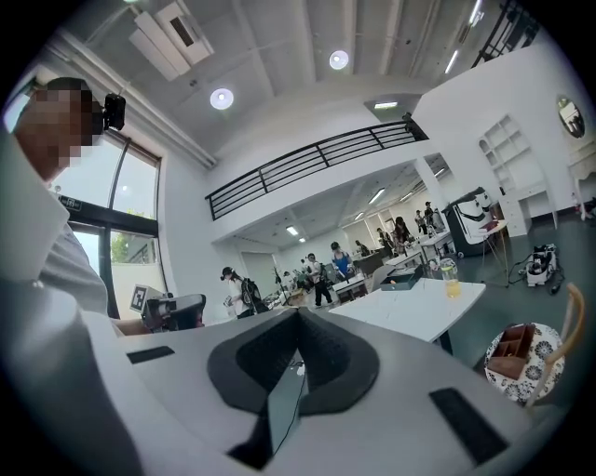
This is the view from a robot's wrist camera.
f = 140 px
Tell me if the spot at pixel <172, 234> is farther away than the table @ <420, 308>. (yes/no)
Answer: Yes.
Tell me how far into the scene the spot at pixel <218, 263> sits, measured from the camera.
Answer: 9.5 ft.
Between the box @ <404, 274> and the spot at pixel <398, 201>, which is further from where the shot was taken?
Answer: The spot at pixel <398, 201>.
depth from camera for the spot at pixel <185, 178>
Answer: 8.3 ft.
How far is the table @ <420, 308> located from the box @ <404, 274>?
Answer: 1.2 ft.
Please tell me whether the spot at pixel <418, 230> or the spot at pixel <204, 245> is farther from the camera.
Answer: The spot at pixel <418, 230>.
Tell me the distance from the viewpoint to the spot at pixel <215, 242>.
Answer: 9.7 ft.
